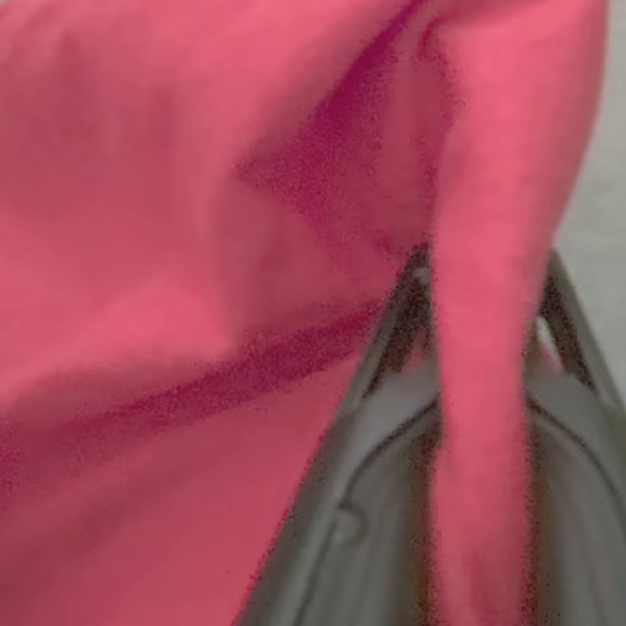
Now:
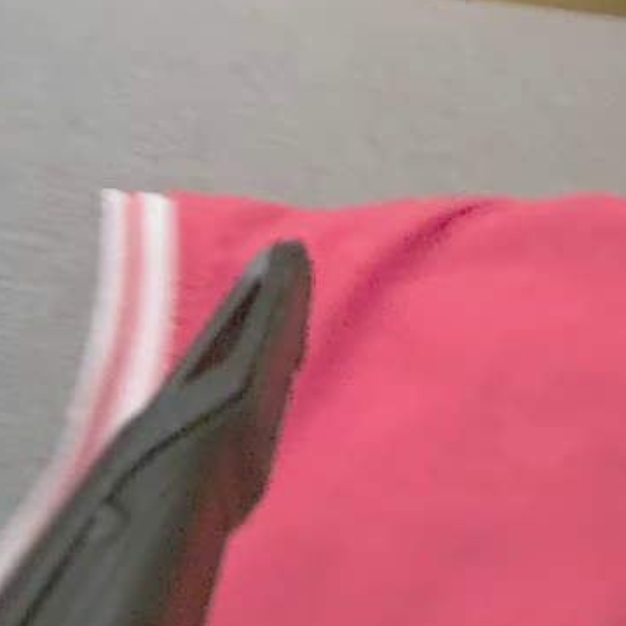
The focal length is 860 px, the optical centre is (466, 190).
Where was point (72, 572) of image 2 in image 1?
on the gripper
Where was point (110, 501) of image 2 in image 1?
on the gripper
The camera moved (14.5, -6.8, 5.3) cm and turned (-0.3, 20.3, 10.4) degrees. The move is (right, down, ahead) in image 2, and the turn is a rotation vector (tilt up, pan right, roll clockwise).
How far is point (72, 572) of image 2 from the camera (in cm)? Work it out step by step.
Same point in image 1: it moves with the camera, so can't triangulate
Depth: about 6.4 cm
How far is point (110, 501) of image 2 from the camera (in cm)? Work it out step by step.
Same point in image 1: it moves with the camera, so can't triangulate
Depth: about 7.1 cm
